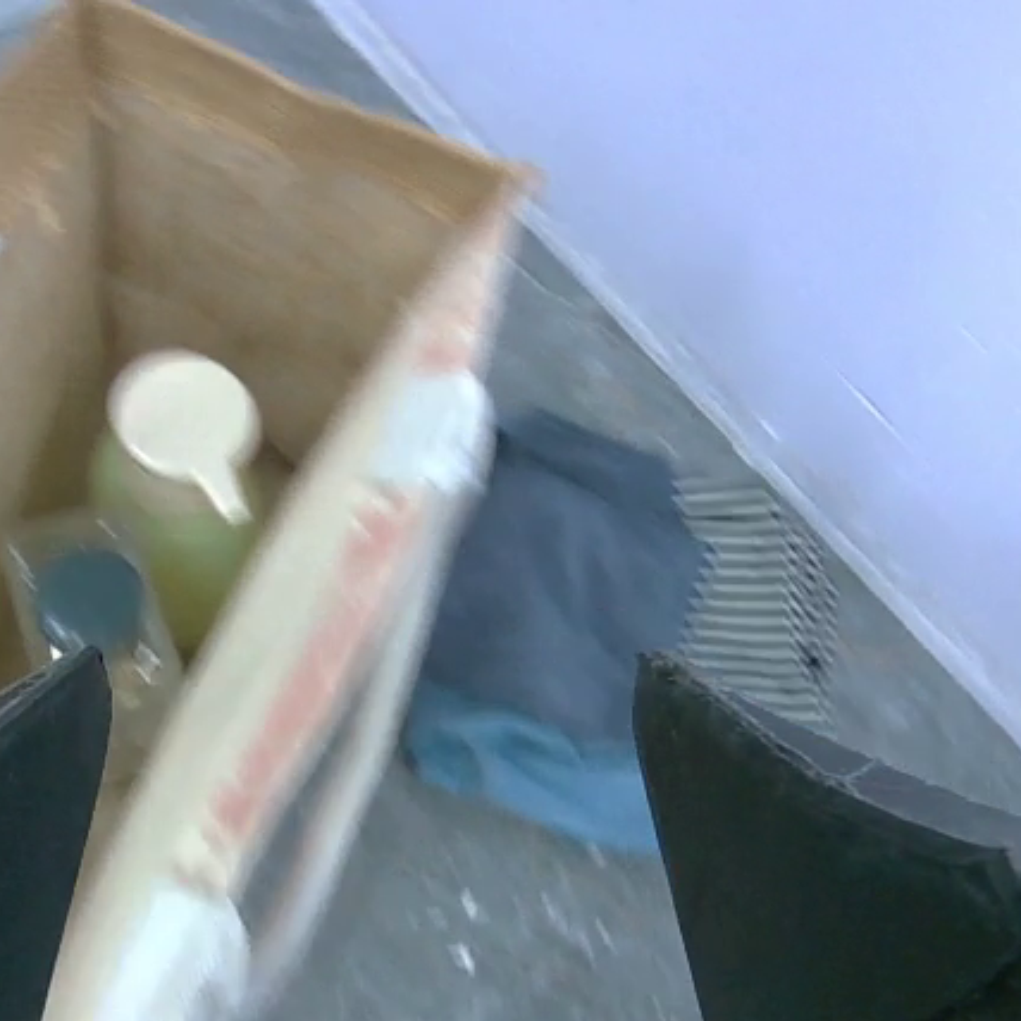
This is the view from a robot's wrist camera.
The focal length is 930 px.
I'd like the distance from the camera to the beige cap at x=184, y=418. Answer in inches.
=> 12.6 inches.
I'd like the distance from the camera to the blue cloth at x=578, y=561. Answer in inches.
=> 19.1 inches.
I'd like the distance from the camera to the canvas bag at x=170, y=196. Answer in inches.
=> 13.0 inches.
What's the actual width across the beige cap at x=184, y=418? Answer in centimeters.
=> 5.5 centimeters.
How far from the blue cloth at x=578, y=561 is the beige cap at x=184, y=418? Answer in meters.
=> 0.242 meters.
